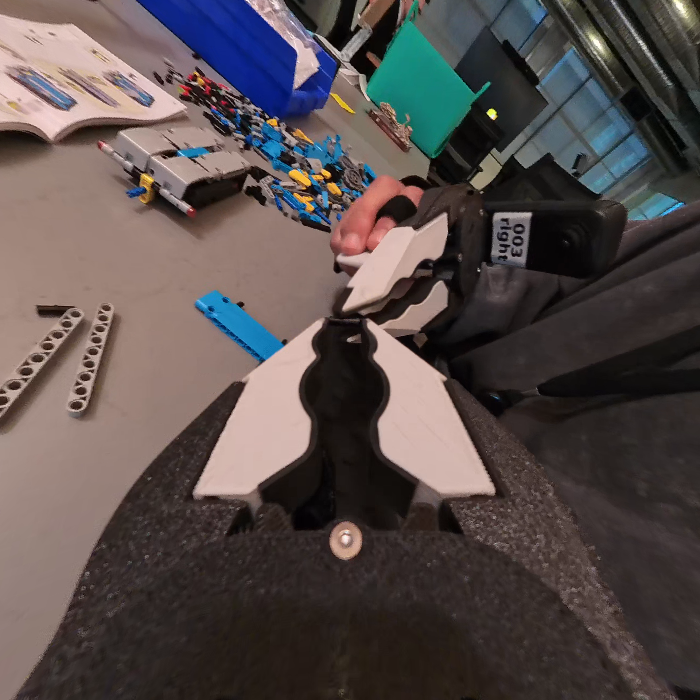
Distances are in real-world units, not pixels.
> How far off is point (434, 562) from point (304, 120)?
about 0.752 m
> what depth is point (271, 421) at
about 0.080 m
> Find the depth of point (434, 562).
about 0.049 m
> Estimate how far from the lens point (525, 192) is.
about 1.274 m
